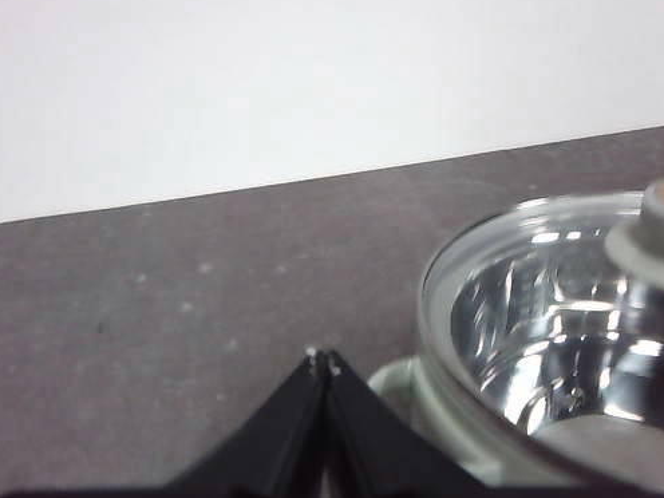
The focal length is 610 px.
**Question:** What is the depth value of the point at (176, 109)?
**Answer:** 72.8 cm

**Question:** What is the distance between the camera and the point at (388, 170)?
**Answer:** 79.9 cm

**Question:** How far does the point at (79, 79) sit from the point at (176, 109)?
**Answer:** 11.0 cm

